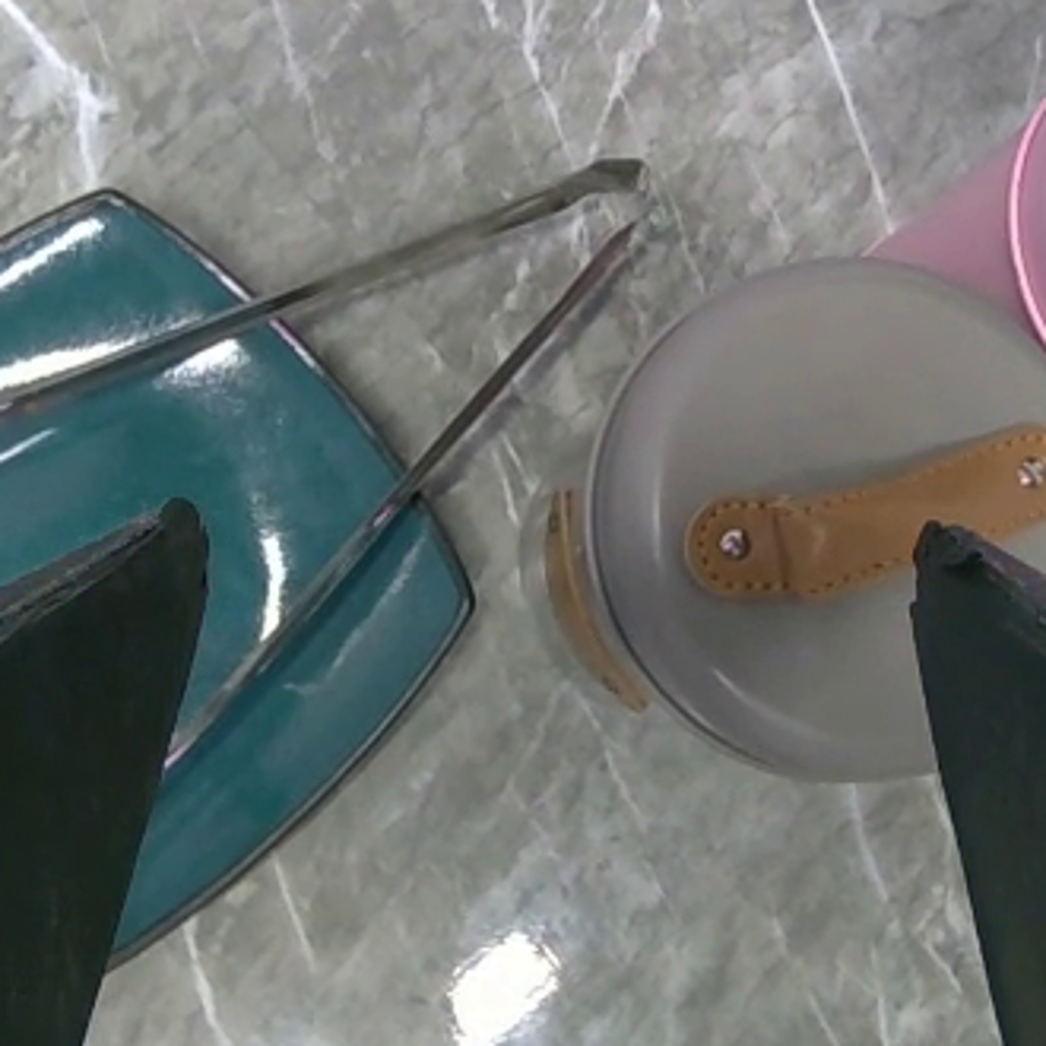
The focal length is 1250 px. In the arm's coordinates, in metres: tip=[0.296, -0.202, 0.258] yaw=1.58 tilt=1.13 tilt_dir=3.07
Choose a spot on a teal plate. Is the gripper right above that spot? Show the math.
Teal plate: pixel (71, 505)
Where the gripper would land: (447, 635)
Offset right in the picture ≈ -0.109 m
Offset up in the picture ≈ 0.033 m
Picture right, in the arm's axes = (cos(yaw), sin(yaw)) = (cos(1.58), sin(1.58)) = (-0.009, 1.000)
Picture up, in the arm's axes = (-sin(yaw), cos(yaw)) = (-1.000, -0.009)
Move = offset right · picture right + offset up · picture up = -0.109 · (-0.009, 1.000) + 0.033 · (-1.000, -0.009) = (-0.032, -0.109) m
Target = tip + move = (0.296, -0.202) + (-0.032, -0.109) = (0.264, -0.311) m
Length of the move = √((-0.032)² + (-0.109)²) = 0.114 m
Lined up (within 0.02 m)? 0.114 ≥ 0.02, so no
